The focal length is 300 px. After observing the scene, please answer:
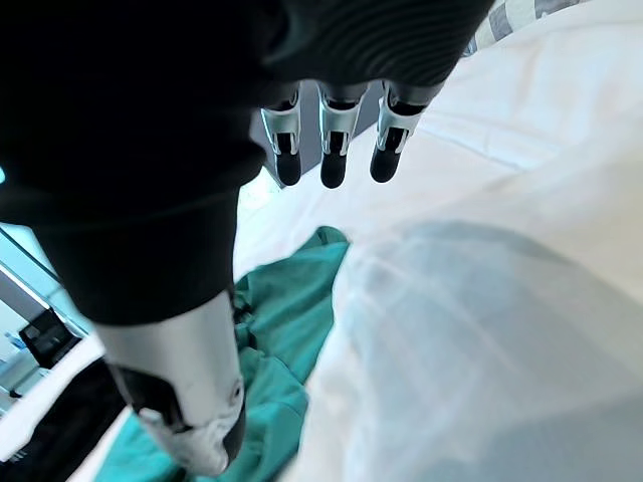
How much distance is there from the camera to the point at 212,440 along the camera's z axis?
74 millimetres

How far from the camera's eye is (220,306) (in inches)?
2.66

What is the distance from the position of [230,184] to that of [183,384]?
4.5 centimetres

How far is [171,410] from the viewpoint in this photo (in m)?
0.067

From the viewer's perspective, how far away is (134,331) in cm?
6.0

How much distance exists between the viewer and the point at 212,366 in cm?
6.9

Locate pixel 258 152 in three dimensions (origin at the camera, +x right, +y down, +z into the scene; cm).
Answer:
(-1.1, -2.0, 6.0)

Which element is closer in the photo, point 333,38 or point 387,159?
point 333,38

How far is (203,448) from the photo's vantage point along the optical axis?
0.073 meters

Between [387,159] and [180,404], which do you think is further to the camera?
[387,159]

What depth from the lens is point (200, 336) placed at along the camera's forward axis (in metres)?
0.065

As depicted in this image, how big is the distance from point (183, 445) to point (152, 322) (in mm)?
34

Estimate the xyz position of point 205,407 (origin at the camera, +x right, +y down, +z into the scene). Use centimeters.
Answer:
(-2.5, 3.6, 7.0)

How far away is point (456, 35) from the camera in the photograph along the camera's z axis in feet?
0.197

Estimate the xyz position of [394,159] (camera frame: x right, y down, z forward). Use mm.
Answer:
(46, -53, 172)

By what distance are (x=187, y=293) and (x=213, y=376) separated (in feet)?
0.074

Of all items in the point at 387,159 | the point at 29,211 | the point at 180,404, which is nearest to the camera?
the point at 29,211

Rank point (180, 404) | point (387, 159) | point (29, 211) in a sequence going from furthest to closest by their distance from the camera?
1. point (387, 159)
2. point (180, 404)
3. point (29, 211)

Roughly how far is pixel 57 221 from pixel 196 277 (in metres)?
0.023

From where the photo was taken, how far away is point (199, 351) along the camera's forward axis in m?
0.066

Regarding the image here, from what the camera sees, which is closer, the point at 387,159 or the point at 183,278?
the point at 183,278
